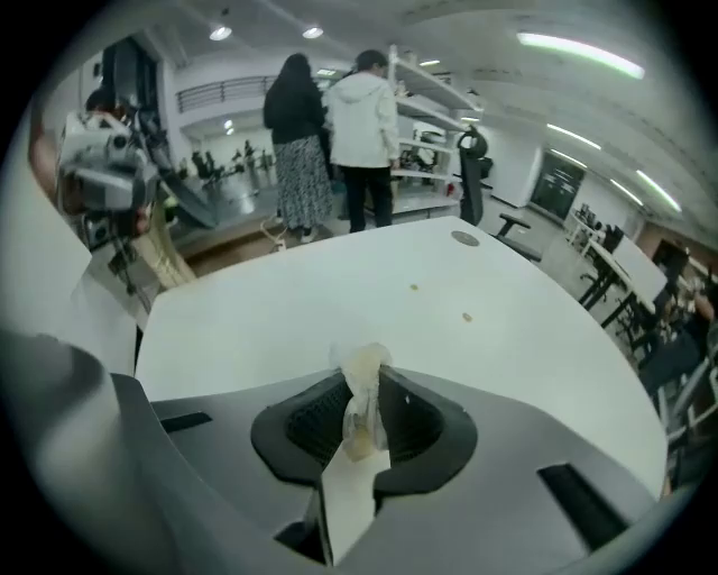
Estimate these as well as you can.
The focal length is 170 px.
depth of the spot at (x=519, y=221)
92.0 cm or so.
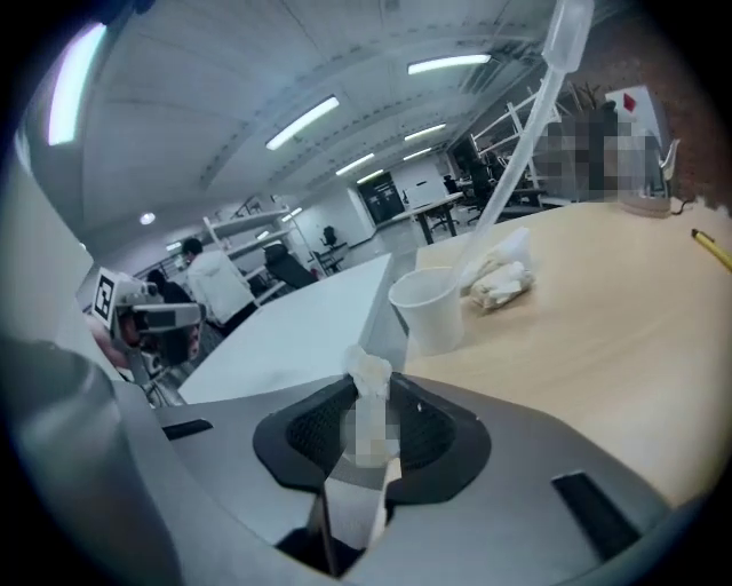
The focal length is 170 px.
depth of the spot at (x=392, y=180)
560.8 cm or so.
